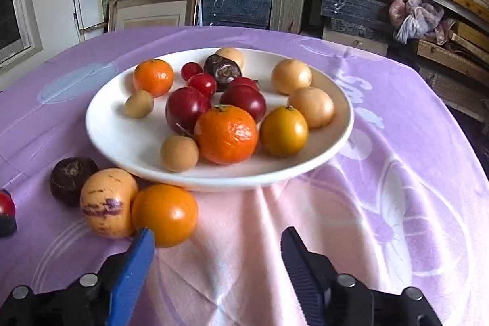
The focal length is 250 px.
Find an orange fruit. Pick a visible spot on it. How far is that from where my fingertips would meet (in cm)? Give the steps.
Where the fingertips would meet: at (218, 238), depth ≈ 12.9 cm
Orange fruit: at (164, 215), depth ≈ 13.5 cm
Ahead = object depth − fingertip depth = 13.5 − 12.9 = 0.6 cm
Right of the fingertips ≈ -3.0 cm
Down from the fingertips ≈ -1.1 cm
Distance = √(ahead² + right² + down²) = √(0.6² + (-3.0)² + (-1.1)²) = 3.3 cm
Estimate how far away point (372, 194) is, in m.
0.177
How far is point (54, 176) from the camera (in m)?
0.173
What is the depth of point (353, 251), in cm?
13.8
